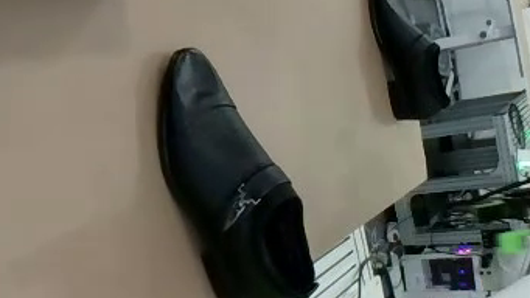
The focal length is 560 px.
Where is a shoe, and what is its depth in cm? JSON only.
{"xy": [238, 200], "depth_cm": 51.7}
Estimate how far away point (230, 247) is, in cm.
52.3
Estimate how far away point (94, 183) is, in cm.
45.5
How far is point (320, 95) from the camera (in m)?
0.790
